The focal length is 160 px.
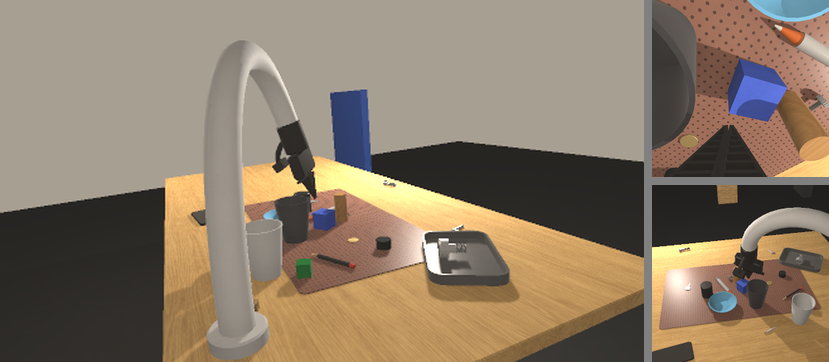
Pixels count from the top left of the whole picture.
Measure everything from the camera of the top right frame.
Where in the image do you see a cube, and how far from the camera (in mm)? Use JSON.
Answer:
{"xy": [755, 91], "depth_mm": 146}

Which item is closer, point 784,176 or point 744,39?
point 744,39

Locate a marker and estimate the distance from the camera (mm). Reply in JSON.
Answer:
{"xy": [821, 52], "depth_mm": 163}

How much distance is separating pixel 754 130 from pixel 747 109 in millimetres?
89

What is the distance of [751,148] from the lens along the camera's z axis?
25.3 cm

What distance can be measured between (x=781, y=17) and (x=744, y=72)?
0.055m

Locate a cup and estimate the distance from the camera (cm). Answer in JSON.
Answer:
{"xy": [656, 74], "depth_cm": 15.0}

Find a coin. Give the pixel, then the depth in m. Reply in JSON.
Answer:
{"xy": [689, 141], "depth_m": 0.227}

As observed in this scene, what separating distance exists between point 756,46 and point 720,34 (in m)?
0.041

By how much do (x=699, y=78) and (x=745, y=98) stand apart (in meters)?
0.066

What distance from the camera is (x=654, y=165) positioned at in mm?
249

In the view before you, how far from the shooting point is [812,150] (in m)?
0.145

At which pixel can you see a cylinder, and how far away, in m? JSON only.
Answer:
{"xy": [804, 128], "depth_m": 0.148}

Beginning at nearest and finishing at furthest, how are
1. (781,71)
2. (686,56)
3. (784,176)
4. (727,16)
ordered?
(686,56) → (727,16) → (781,71) → (784,176)

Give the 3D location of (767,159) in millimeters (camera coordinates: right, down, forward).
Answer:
(47, 123, 271)

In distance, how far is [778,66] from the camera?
18.4 cm

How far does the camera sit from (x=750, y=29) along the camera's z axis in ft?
0.524

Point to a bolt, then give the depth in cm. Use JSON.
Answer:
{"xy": [819, 103], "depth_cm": 20.3}

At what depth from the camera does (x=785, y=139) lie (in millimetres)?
250

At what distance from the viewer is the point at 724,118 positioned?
0.706 ft

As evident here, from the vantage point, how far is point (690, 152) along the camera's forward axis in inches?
9.57

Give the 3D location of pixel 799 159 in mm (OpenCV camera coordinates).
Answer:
(105, 127, 280)

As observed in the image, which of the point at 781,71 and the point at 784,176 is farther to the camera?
the point at 784,176
